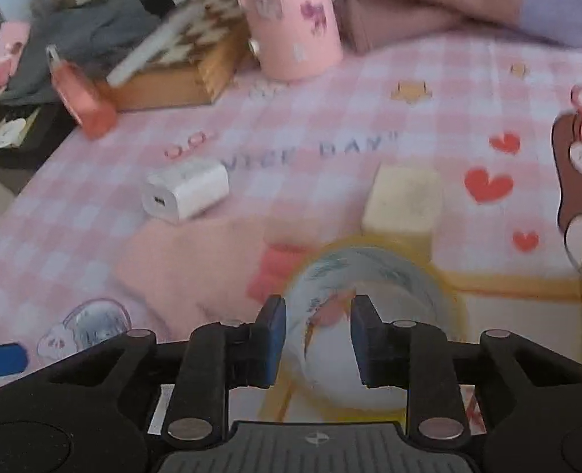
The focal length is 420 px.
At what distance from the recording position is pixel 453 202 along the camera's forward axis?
25.5cm

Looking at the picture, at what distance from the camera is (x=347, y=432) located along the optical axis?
58mm

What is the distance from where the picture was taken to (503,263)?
0.721ft

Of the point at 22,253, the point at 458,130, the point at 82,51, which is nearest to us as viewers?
the point at 458,130

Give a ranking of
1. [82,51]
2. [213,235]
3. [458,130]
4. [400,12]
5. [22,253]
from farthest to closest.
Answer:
[82,51] > [400,12] > [22,253] > [458,130] > [213,235]

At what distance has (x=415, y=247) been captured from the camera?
0.730 ft

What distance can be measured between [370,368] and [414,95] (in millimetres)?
291

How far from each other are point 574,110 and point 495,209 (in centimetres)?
13.4

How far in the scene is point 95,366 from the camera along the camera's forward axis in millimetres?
80

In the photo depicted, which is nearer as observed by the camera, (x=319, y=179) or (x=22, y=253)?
(x=319, y=179)

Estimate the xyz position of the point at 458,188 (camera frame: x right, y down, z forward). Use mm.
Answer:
(108, -30, 261)

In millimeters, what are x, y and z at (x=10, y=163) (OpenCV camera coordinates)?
(-386, -91, 489)

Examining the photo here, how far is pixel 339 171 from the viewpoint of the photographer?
297mm

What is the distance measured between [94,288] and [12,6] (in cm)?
94.0

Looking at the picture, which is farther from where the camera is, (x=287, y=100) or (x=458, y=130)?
(x=287, y=100)

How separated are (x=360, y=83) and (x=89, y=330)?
29.7cm

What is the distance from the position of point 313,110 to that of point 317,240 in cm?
14.8

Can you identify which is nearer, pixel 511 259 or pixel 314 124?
pixel 511 259

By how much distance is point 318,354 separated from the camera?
0.217m

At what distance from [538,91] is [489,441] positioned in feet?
1.119

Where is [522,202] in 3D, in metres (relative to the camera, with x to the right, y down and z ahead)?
(0.145, -0.019, 0.240)

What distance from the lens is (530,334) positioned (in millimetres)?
191

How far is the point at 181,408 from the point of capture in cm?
6.5
